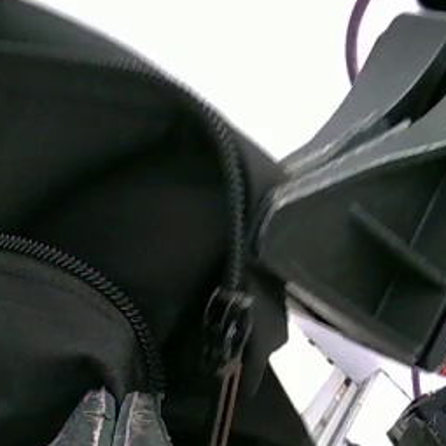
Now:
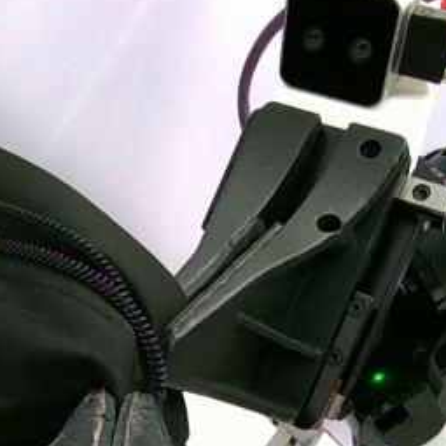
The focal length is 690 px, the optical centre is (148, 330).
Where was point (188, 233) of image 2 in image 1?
hidden
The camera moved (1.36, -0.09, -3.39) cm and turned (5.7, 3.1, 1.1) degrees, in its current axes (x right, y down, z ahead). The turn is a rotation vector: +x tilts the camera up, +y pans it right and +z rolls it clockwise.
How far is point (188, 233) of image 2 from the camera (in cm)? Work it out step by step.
Same point in image 1: hidden, so can't triangulate
Estimated depth ≈ 84.2 cm
